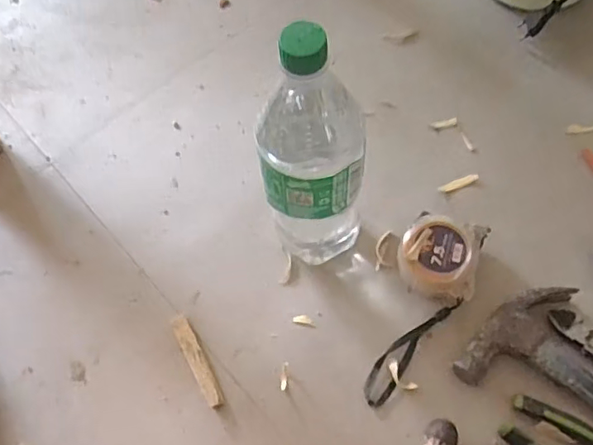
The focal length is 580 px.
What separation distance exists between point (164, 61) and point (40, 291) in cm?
30.5

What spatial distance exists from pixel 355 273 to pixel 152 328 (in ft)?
0.663

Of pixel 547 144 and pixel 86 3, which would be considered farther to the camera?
pixel 86 3

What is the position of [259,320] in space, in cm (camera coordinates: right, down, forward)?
(-3.6, 9.4, 55.0)

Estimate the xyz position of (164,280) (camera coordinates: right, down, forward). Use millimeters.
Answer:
(-131, 58, 571)

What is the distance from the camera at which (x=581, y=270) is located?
1.810 feet

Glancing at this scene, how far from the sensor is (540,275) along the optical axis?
0.555 meters

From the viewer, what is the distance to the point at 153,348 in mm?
541

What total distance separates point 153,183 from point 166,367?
20.4 centimetres

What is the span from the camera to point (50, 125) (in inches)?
26.20

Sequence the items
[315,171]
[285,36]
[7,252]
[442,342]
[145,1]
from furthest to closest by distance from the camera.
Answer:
[145,1], [7,252], [442,342], [315,171], [285,36]

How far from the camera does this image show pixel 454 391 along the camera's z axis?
0.506 metres

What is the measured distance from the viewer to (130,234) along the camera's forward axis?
59.5cm

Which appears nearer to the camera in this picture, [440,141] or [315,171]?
[315,171]

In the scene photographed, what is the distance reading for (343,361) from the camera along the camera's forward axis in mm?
529

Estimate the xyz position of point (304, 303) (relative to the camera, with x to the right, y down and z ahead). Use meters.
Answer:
(0.008, 0.078, 0.555)

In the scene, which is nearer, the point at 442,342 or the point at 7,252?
the point at 442,342

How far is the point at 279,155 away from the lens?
0.420 metres

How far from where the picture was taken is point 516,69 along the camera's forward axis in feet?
2.129

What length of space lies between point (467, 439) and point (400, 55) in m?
0.420

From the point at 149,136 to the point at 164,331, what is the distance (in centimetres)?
23.1

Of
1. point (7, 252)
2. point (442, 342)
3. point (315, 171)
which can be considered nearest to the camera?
point (315, 171)

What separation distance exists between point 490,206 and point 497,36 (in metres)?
0.218
